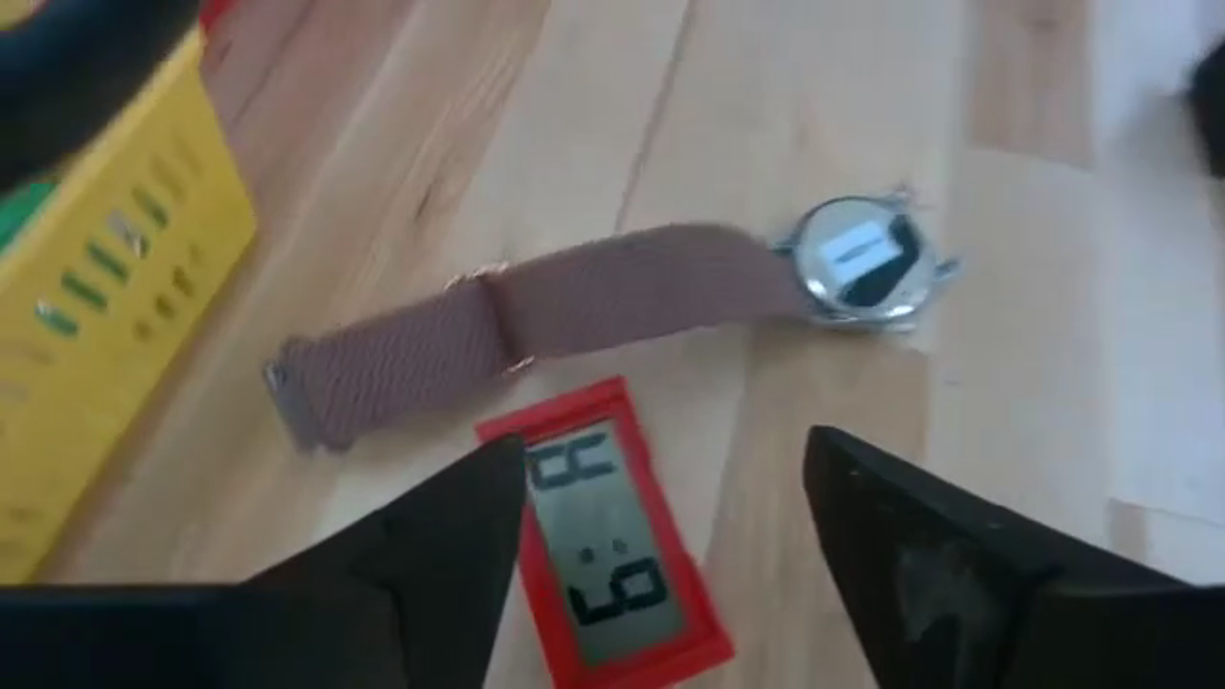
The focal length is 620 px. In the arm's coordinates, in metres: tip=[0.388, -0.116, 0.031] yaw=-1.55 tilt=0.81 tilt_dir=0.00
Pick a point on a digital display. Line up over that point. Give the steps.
Digital display: pixel (607, 536)
Going straight down, the gripper lands at: (659, 500)
Error right in the image ≈ -0.011 m
Error up in the image ≈ -0.008 m
Image right, in the arm's axes = (cos(yaw), sin(yaw)) = (cos(-1.55), sin(-1.55)) = (0.021, -1.000)
Image up, in the arm's axes = (-sin(yaw), cos(yaw)) = (1.000, 0.021)
Move = error right * image right + error up * image up = -0.011 * (0.021, -1.000) + (-0.008) * (1.000, 0.021) = (-0.008, 0.011) m
Target = tip + move = (0.388, -0.116) + (-0.008, 0.011) = (0.380, -0.105) m
Length of the move = sqrt((-0.008)^2 + 0.011^2) = 0.014 m
Lined up already (within 0.02 m)? 0.014 < 0.02, so yes
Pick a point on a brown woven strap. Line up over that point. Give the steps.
Brown woven strap: pixel (536, 328)
Going straight down, the gripper lands at: (659, 500)
Error right in the image ≈ -0.028 m
Error up in the image ≈ 0.036 m
Image right, in the arm's axes = (cos(yaw), sin(yaw)) = (cos(-1.55), sin(-1.55)) = (0.021, -1.000)
Image up, in the arm's axes = (-sin(yaw), cos(yaw)) = (1.000, 0.021)
Move = error right * image right + error up * image up = -0.028 * (0.021, -1.000) + 0.036 * (1.000, 0.021) = (0.035, 0.029) m
Target = tip + move = (0.388, -0.116) + (0.035, 0.029) = (0.423, -0.087) m
Length of the move = sqrt(0.035^2 + 0.029^2) = 0.045 m
Lined up already (within 0.02 m)? 0.045 >= 0.02, so no
